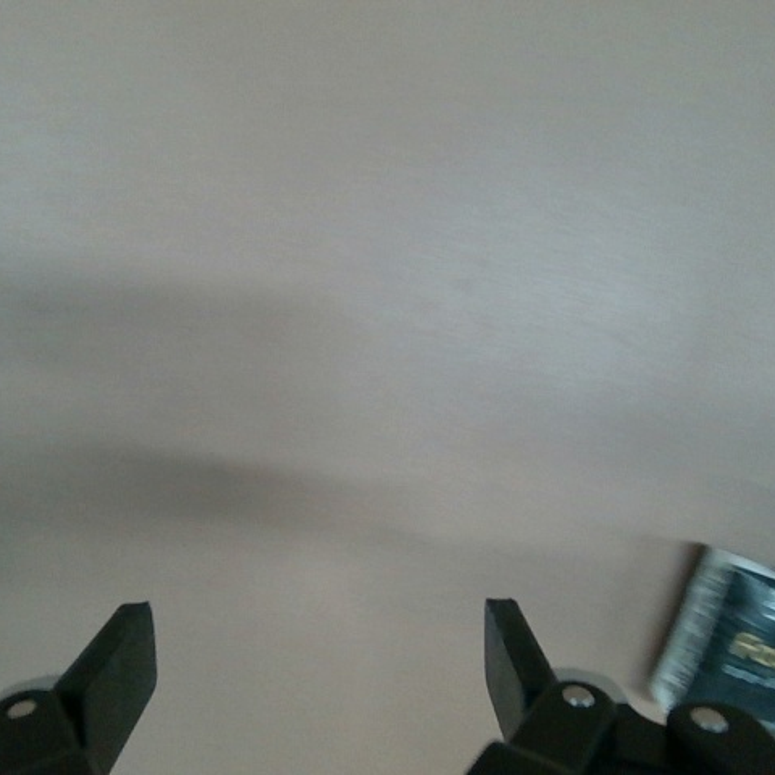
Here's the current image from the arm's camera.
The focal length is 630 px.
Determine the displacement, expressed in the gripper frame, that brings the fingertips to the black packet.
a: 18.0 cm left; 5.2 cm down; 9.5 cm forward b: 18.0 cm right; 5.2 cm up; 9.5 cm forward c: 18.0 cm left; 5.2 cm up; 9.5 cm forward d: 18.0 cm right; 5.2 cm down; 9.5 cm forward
d
